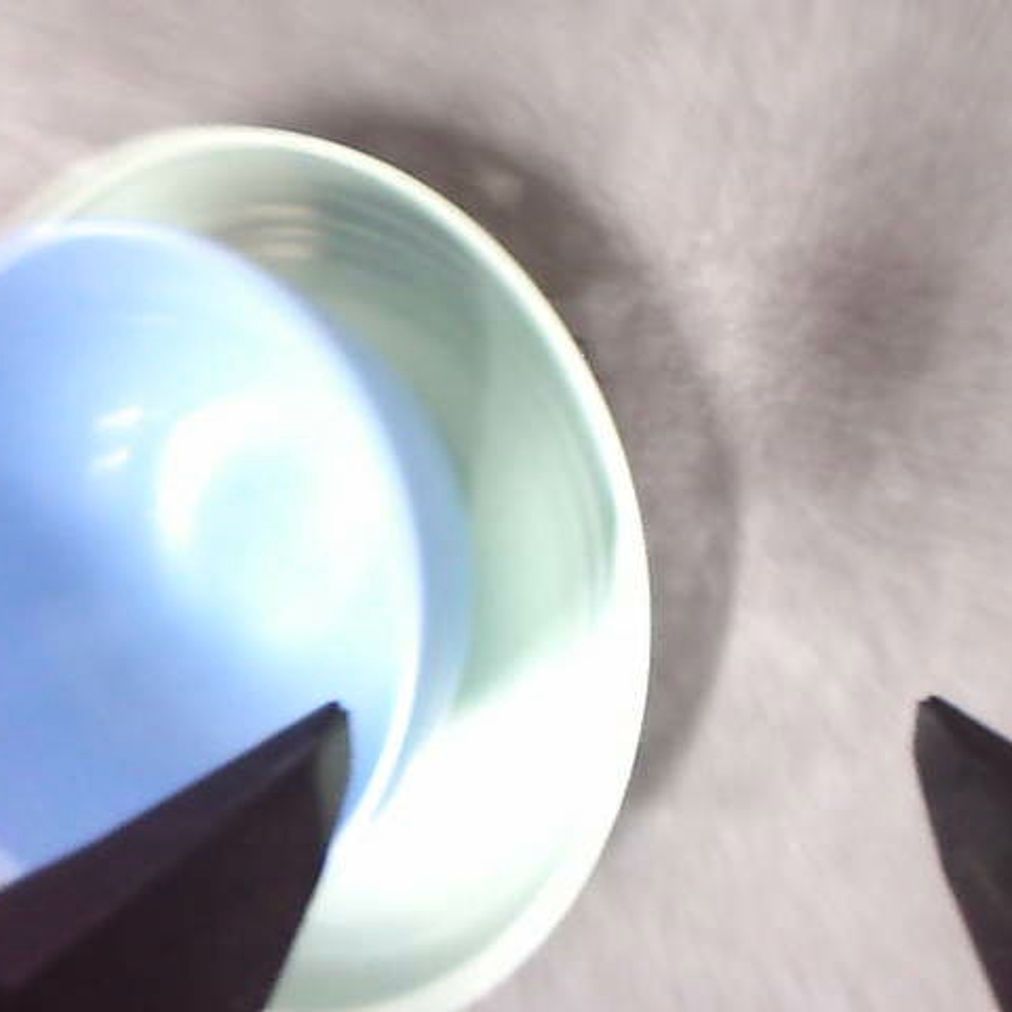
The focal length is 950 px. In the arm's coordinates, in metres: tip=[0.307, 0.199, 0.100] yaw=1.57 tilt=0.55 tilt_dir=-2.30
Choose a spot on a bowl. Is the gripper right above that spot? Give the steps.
Bowl: at (439, 894)
Where the gripper would land: (783, 650)
Gap right in the image ≈ -0.072 m
Gap up in the image ≈ -0.056 m
Image right, in the arm's axes = (cos(yaw), sin(yaw)) = (cos(1.57), sin(1.57)) = (0.001, 1.000)
Image up, in the arm's axes = (-sin(yaw), cos(yaw)) = (-1.000, 0.001)
Move = gap right * image right + gap up * image up = -0.072 * (0.001, 1.000) + (-0.056) * (-1.000, 0.001) = (0.056, -0.072) m
Target = tip + move = (0.307, 0.199) + (0.056, -0.072) = (0.363, 0.127) m
Distance to move = sqrt(0.056^2 + (-0.072)^2) = 0.091 m
Lined up (within 0.02 m)? 0.091 >= 0.02, so no
